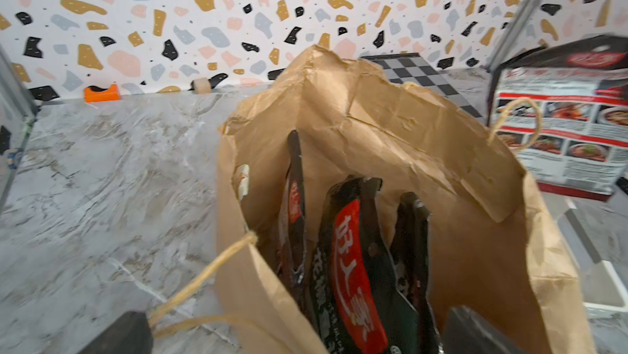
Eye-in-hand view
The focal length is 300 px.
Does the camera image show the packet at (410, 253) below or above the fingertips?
above

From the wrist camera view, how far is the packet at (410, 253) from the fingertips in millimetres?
149 mm

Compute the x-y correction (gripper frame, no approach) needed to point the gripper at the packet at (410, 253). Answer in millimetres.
right by 81 mm / down by 72 mm

